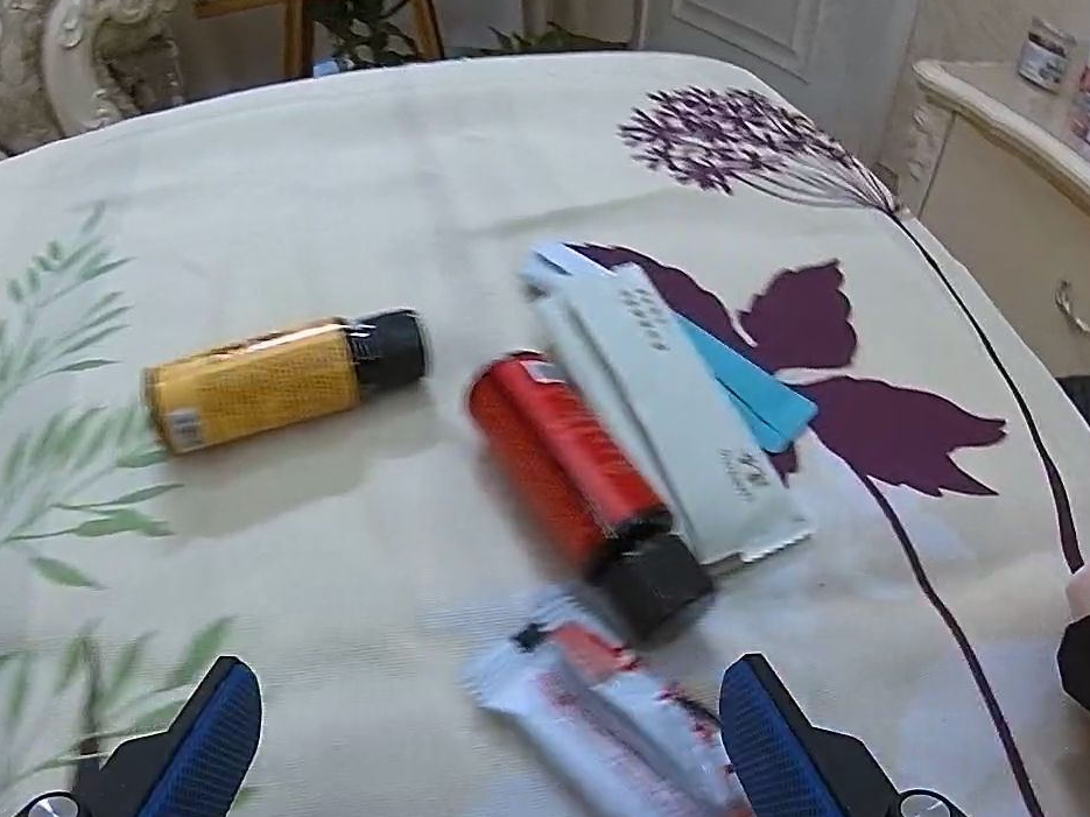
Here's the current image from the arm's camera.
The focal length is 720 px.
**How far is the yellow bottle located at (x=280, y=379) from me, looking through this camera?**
The z-distance from the camera to the yellow bottle located at (x=280, y=379) is 166 mm.

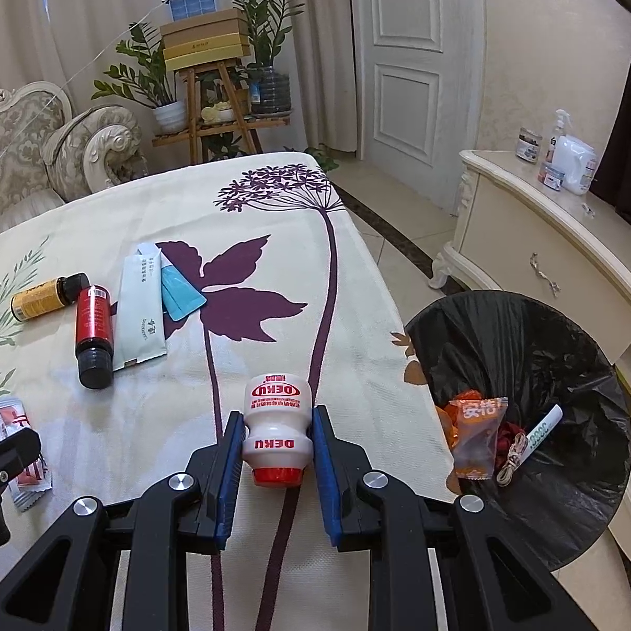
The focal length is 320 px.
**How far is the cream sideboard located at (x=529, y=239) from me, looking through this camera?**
The z-distance from the camera to the cream sideboard located at (x=529, y=239) is 596 mm.

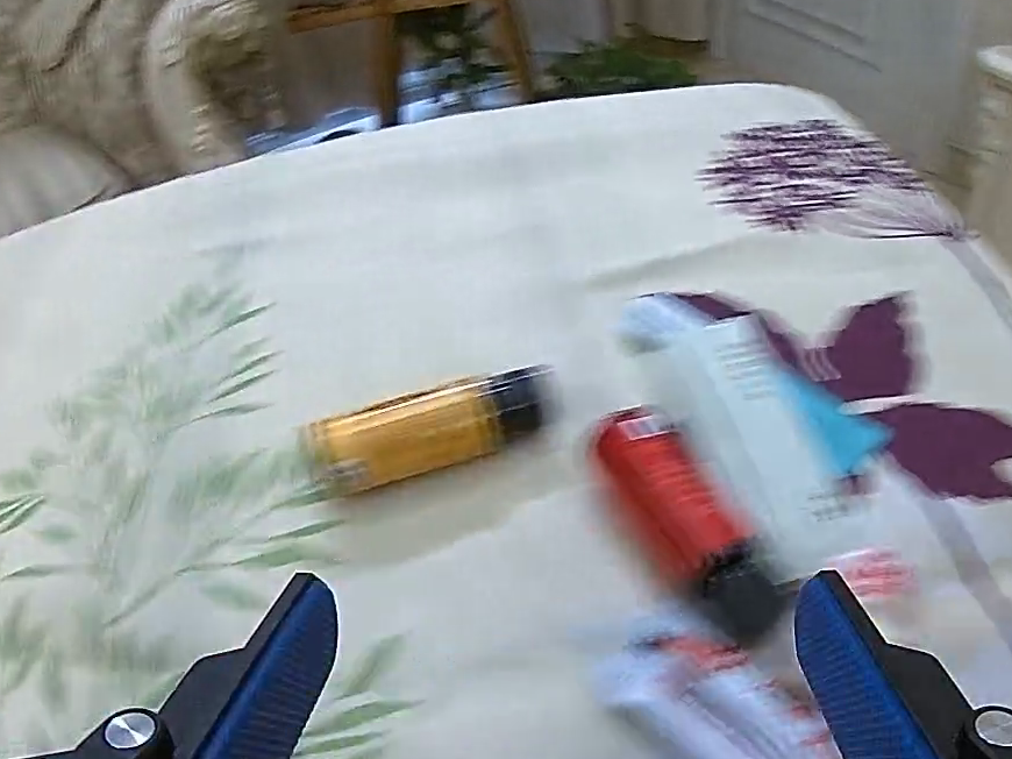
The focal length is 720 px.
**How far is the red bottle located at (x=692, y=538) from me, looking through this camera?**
The z-distance from the camera to the red bottle located at (x=692, y=538) is 172 mm.

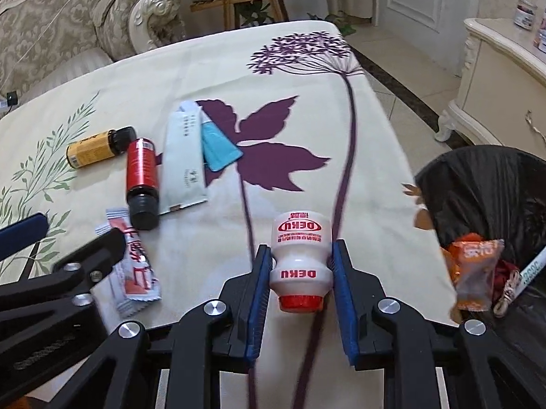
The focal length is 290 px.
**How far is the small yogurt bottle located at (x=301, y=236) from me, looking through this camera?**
The z-distance from the camera to the small yogurt bottle located at (x=301, y=236) is 109 mm.

